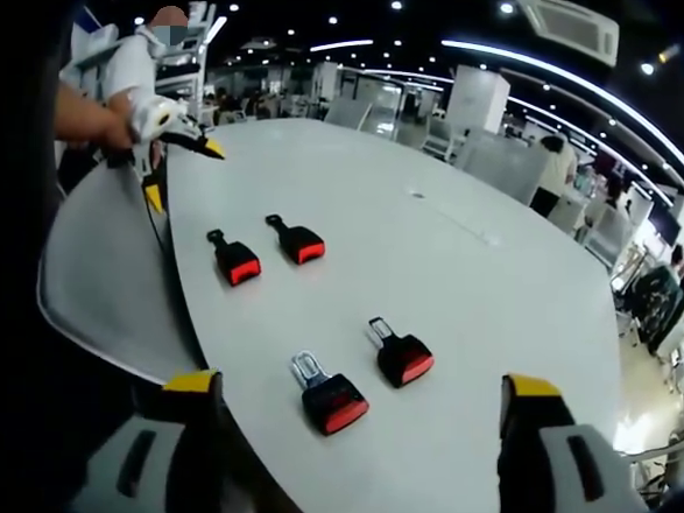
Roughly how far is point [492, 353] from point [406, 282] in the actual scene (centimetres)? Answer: 17cm.
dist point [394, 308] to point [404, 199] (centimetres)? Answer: 37cm.
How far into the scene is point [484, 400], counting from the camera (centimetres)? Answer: 22cm.
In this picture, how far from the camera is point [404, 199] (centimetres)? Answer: 61cm.
